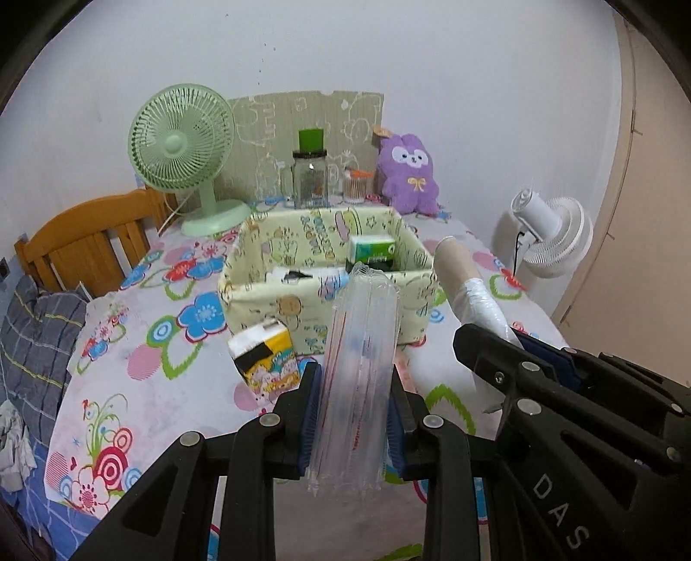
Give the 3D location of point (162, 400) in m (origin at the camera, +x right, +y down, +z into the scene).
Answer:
(-0.195, 0.104, 0.215)

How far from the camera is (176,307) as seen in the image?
32.1cm

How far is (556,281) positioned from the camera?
1.038 metres

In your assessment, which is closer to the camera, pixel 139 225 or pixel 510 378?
pixel 510 378

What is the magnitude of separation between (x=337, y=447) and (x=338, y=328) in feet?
0.163

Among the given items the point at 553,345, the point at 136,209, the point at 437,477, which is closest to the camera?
the point at 437,477

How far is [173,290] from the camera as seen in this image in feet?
1.145

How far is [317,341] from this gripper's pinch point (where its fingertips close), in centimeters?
12.7

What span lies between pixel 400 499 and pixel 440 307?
0.239m

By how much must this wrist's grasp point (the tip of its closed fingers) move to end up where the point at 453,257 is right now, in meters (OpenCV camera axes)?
(0.056, -0.058, 0.002)

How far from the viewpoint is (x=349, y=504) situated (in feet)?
0.528

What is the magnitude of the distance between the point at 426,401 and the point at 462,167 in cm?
69.0

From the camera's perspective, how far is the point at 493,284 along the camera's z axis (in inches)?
14.89

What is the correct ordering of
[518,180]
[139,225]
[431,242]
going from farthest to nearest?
[518,180] > [139,225] > [431,242]

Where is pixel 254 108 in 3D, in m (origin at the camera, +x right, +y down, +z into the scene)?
(-0.225, -0.461, 0.483)

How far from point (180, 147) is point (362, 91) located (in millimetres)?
434

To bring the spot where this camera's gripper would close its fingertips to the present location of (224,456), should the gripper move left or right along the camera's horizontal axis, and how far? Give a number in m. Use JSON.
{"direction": "left", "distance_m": 0.036}

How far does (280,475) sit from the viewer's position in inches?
2.50

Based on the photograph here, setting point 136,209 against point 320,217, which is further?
point 136,209

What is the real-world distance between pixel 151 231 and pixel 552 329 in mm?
965

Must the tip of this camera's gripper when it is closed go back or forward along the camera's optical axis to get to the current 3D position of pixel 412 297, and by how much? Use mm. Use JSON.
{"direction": "forward", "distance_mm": 104}

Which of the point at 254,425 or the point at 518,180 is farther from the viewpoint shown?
the point at 518,180

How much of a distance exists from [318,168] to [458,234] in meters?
0.317

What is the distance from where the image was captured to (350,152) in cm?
59.9

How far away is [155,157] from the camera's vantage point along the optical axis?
12.76 inches

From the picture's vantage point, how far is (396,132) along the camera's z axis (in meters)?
0.574

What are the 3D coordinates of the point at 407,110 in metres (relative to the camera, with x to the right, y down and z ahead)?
(0.149, -0.486, 0.535)
